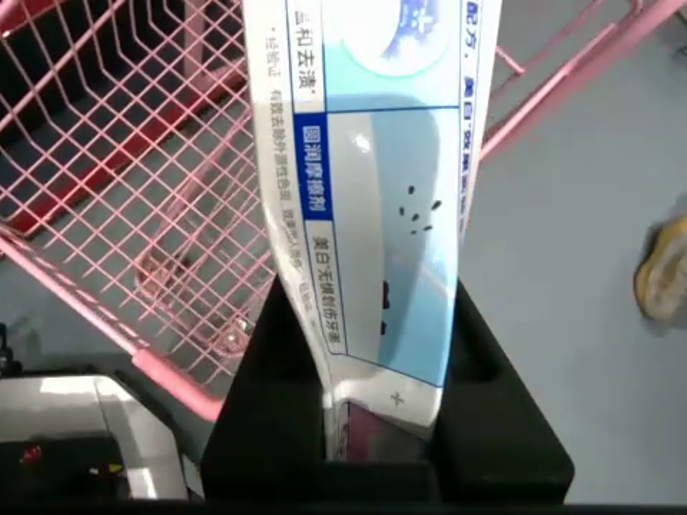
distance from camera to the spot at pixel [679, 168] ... 1.35 m.
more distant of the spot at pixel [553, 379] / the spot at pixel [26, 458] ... The spot at pixel [553, 379].
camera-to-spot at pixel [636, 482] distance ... 1.22 m.
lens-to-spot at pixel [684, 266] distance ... 1.21 m.
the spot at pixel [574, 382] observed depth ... 1.20 m.
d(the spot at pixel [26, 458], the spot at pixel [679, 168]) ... 1.66 m.
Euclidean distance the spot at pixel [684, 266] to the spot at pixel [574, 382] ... 0.40 m.
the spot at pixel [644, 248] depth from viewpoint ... 1.29 m.
